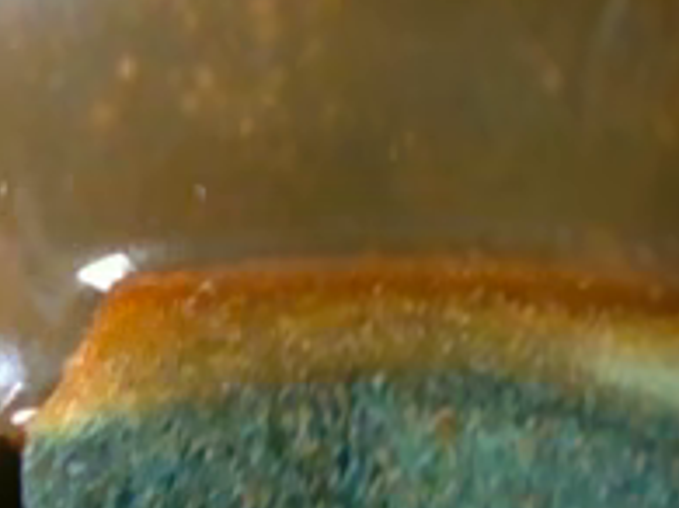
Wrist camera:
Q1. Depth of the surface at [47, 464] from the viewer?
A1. 7.8 cm.

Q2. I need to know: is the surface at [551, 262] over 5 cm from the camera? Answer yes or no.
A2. Yes.

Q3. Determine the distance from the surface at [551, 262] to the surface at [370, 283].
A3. 1.5 cm.

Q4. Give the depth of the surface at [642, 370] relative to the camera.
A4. 7.5 cm.

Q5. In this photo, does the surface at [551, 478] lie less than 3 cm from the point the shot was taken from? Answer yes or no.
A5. No.

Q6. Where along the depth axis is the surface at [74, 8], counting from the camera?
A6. 9.0 cm.

